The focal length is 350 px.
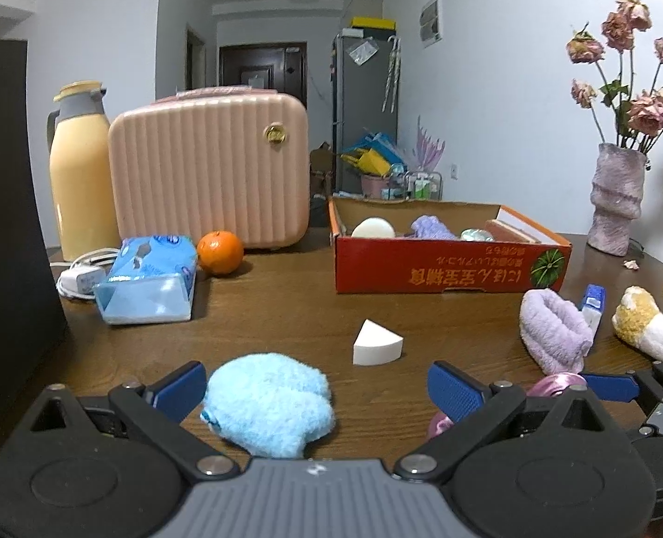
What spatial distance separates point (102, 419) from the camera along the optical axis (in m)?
0.076

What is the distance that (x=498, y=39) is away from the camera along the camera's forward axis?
123.4 centimetres

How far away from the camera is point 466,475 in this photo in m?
0.053

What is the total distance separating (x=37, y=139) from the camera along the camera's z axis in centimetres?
205.5

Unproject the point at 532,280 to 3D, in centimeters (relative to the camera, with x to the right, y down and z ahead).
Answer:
(27.1, 1.4, 41.2)

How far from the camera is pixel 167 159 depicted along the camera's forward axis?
441 millimetres

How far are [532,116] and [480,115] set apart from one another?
454 mm

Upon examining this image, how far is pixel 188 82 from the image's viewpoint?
3.174 metres

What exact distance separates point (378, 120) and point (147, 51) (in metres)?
2.069

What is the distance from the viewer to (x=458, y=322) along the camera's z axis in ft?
1.164

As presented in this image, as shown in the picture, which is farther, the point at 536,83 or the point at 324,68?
the point at 324,68

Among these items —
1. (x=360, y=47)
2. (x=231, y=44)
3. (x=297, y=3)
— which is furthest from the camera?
(x=231, y=44)

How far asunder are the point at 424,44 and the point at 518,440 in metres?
2.712

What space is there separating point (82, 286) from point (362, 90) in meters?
2.972

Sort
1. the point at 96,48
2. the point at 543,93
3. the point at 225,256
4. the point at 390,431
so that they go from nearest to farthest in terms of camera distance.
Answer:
the point at 390,431 < the point at 225,256 < the point at 543,93 < the point at 96,48

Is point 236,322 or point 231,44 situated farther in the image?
point 231,44

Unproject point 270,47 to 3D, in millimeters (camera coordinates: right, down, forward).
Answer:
(-791, -3017, 3983)

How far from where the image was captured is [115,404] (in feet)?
0.247

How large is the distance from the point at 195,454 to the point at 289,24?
16.641ft

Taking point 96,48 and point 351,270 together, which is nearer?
point 351,270

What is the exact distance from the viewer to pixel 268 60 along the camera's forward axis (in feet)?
13.326

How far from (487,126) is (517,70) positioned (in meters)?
0.370

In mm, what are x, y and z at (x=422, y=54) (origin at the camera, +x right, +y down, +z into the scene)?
(687, -1590, 2155)
